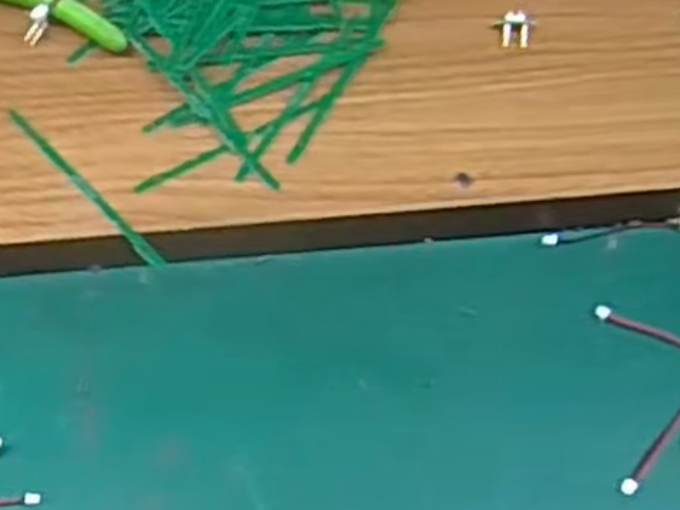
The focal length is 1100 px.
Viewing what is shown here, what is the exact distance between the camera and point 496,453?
1.276 ft

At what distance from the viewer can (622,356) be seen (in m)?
0.412

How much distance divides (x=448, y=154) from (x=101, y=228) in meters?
0.130

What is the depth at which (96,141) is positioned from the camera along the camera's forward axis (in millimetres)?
395

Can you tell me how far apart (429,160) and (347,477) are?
0.391 feet

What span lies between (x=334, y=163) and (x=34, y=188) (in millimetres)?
109

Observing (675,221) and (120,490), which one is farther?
(675,221)

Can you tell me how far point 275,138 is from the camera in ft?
1.325

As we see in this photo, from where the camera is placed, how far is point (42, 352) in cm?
38.2

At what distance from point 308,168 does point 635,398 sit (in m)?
0.141

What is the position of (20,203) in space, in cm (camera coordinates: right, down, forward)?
(-11.4, -1.9, 38.2)

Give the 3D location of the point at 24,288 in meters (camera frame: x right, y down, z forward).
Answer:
(-0.115, 0.012, 0.391)

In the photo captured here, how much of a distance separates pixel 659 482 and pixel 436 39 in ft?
0.591

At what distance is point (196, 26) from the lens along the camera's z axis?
41.6 centimetres

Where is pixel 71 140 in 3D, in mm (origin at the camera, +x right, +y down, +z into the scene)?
(-98, -42, 394)

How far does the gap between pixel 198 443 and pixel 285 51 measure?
151 millimetres

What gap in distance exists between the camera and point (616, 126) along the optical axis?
424 millimetres

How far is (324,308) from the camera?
40.4 centimetres

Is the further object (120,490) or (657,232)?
(657,232)

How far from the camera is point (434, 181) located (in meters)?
0.407
